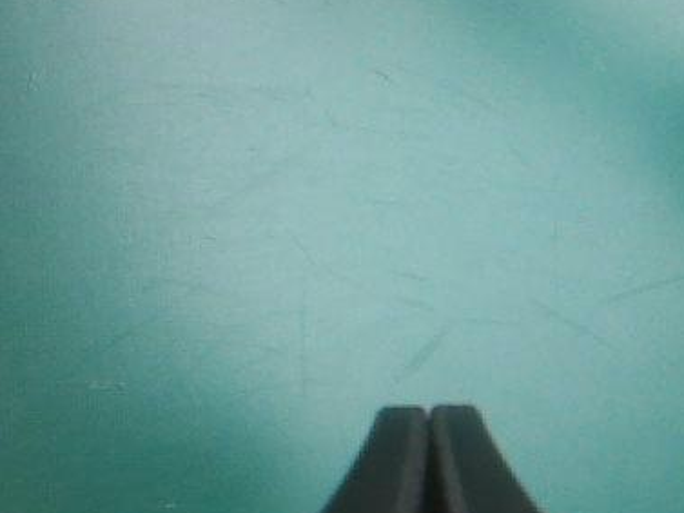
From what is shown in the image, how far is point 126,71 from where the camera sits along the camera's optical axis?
0.967 ft

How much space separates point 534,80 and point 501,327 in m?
0.090

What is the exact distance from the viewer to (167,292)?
0.287 metres

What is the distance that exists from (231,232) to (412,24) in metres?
0.098

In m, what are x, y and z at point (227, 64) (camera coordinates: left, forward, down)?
(0.037, 0.300, -0.064)

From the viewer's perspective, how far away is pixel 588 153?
0.317m

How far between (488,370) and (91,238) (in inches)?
5.28

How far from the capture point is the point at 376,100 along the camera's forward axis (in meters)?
0.307

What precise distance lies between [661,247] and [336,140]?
0.405 feet

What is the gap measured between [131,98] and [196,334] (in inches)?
3.09

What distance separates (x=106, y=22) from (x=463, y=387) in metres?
0.166

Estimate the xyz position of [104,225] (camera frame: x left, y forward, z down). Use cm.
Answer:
(7.3, 28.7, -1.0)

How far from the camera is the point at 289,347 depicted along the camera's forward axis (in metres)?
0.290

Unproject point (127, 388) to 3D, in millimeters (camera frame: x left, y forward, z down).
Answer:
(64, 281, 40)

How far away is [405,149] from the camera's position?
1.003 ft

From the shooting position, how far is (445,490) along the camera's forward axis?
0.093m

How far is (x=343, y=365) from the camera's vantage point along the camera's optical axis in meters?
0.292

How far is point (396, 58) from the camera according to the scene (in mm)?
310
